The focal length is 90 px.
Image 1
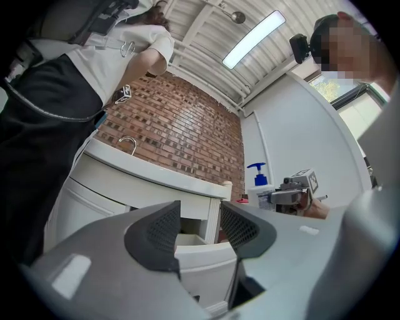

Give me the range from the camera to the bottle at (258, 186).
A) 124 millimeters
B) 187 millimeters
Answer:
B
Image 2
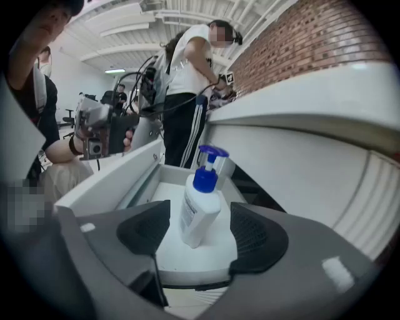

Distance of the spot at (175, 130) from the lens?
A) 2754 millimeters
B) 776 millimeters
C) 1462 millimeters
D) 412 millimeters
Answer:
D
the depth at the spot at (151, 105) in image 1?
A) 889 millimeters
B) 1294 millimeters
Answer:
A
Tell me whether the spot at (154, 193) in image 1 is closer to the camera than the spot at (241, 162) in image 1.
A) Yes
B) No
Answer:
A
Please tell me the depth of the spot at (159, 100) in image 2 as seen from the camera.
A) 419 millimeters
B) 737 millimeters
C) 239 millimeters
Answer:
A
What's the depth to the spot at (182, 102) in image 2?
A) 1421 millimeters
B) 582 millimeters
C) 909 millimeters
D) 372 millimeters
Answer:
D
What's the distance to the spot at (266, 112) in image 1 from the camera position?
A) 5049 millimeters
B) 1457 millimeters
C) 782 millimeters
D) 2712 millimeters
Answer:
B
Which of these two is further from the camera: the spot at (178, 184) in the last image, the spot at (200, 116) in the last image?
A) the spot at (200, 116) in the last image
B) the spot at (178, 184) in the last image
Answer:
A
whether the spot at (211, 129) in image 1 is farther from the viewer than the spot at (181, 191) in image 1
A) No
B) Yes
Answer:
B
